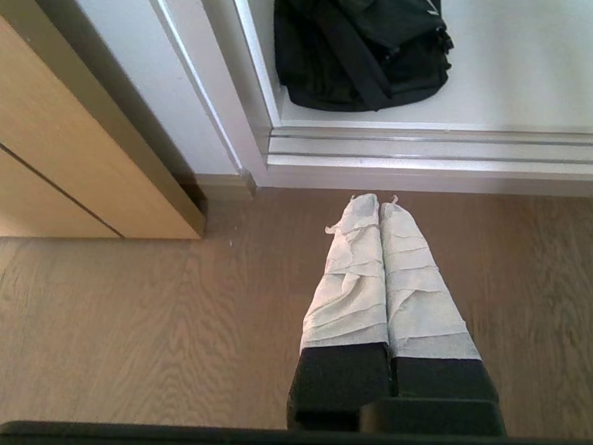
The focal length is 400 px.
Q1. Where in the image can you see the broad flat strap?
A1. (x=354, y=55)

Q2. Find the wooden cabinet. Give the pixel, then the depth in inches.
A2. (x=34, y=141), 20.8 inches

